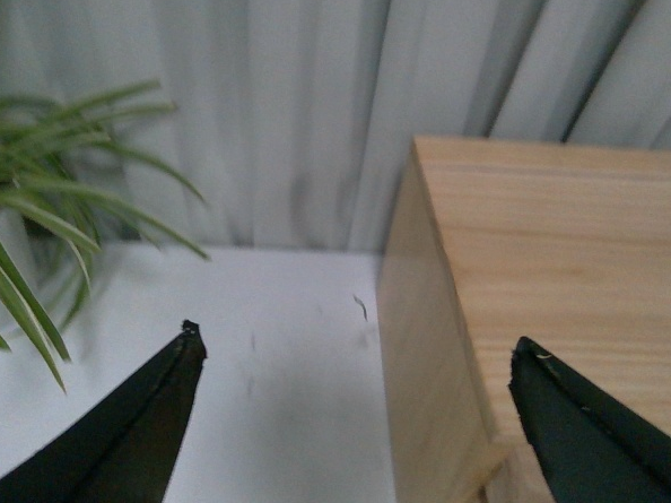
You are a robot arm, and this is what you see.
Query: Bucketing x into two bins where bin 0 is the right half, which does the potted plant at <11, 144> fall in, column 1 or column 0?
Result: column 1
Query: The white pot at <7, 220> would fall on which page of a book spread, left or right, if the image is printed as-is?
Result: left
